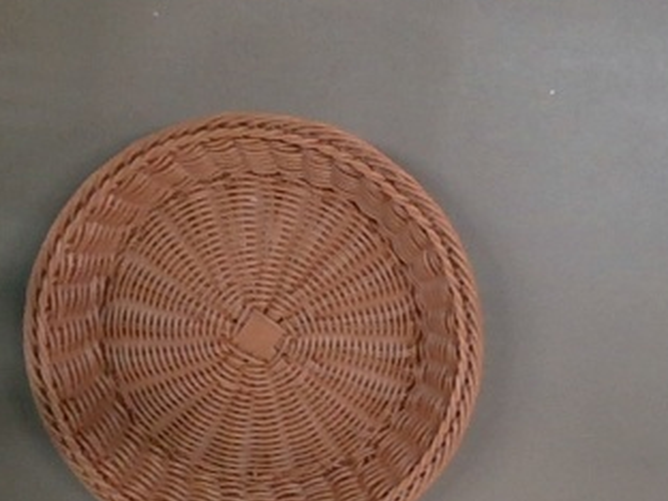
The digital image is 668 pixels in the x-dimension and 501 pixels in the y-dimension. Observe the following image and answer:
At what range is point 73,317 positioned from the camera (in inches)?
21.89

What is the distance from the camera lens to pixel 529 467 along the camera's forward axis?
1.944ft

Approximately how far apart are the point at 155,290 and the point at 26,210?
104 millimetres

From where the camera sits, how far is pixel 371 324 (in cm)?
56.7

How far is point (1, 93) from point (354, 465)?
0.347 metres

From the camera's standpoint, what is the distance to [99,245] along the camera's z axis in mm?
551

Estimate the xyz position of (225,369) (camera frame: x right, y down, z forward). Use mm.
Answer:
(-75, 83, 574)

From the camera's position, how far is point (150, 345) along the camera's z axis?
0.575m

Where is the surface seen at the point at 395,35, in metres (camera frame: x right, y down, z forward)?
(0.041, -0.141, 0.563)

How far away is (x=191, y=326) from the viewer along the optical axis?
0.572 m

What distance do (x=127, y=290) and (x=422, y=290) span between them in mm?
201

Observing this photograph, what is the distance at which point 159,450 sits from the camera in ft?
1.893

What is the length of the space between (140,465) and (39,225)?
0.179 m

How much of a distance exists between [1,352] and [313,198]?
248 mm

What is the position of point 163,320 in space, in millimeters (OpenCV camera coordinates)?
(-116, 49, 573)

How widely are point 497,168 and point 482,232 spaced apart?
0.147 feet

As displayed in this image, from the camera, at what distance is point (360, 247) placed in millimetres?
563

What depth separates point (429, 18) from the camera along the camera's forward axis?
56.1 cm
